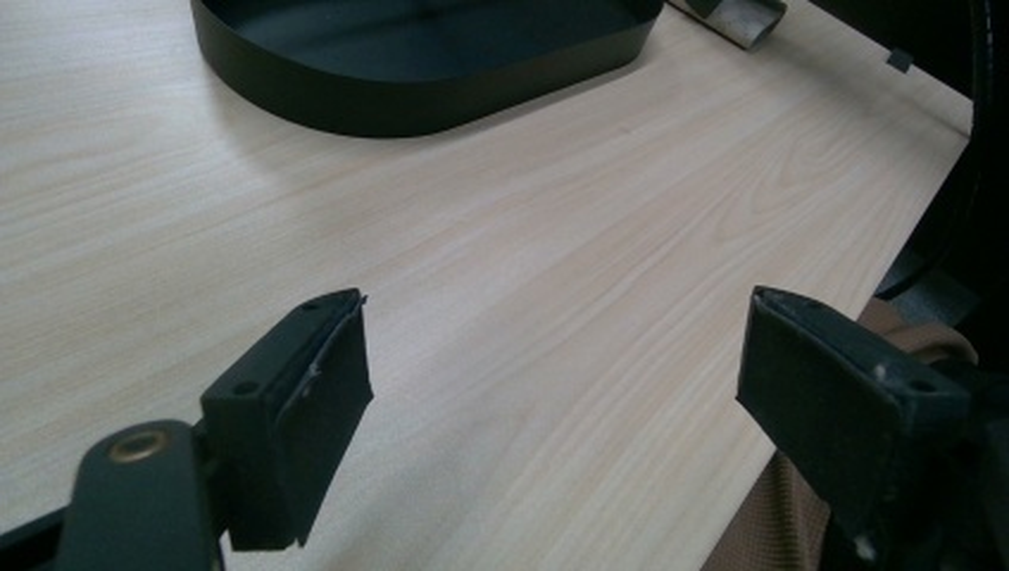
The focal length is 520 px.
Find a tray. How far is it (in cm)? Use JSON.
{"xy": [408, 65], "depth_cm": 26.9}
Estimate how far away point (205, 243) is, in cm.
17.8
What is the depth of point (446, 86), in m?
0.22
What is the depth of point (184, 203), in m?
0.18
